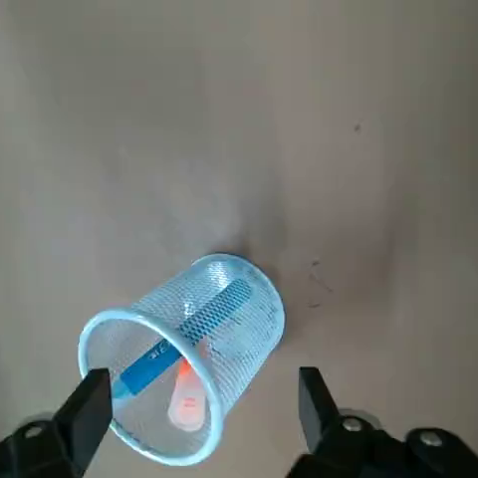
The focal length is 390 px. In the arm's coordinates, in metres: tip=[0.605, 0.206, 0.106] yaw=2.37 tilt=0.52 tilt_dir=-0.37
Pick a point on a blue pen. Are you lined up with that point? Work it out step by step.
Blue pen: at (191, 334)
Going straight down, the gripper lands at: (293, 278)
Gap right in the image ≈ -0.024 m
Gap up in the image ≈ -0.001 m
Image right, in the arm's axes = (cos(yaw), sin(yaw)) = (cos(2.37), sin(2.37)) = (-0.717, 0.697)
Image up, in the arm's axes = (-sin(yaw), cos(yaw)) = (-0.697, -0.717)
Move = gap right * image right + gap up * image up = -0.024 * (-0.717, 0.697) + (-0.001) * (-0.697, -0.717) = (0.018, -0.016) m
Goal = tip + move = (0.605, 0.206) + (0.018, -0.016) = (0.623, 0.190) m
Distance to move = sqrt(0.018^2 + (-0.016)^2) = 0.024 m
Lined up (within 0.02 m)? 0.024 >= 0.02, so no
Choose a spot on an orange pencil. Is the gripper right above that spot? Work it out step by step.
Orange pencil: at (187, 389)
Going straight down, the gripper lands at: (293, 278)
Gap right in the image ≈ -0.047 m
Gap up in the image ≈ -0.061 m
Image right, in the arm's axes = (cos(yaw), sin(yaw)) = (cos(2.37), sin(2.37)) = (-0.717, 0.697)
Image up, in the arm's axes = (-sin(yaw), cos(yaw)) = (-0.697, -0.717)
Move = gap right * image right + gap up * image up = -0.047 * (-0.717, 0.697) + (-0.061) * (-0.697, -0.717) = (0.076, 0.011) m
Goal = tip + move = (0.605, 0.206) + (0.076, 0.011) = (0.681, 0.217) m
Distance to move = sqrt(0.076^2 + 0.011^2) = 0.077 m
Lined up (within 0.02 m)? 0.077 >= 0.02, so no
